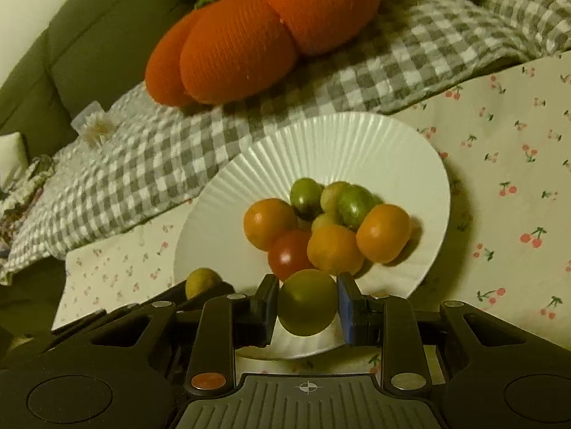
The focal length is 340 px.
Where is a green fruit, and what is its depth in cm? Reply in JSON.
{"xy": [304, 195], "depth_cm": 25.7}
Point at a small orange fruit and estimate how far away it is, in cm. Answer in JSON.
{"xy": [386, 229], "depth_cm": 17.8}
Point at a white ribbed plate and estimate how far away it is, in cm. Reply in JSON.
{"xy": [376, 152], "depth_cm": 25.3}
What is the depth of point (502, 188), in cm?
21.1
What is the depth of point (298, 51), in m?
0.313
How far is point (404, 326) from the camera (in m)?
0.081
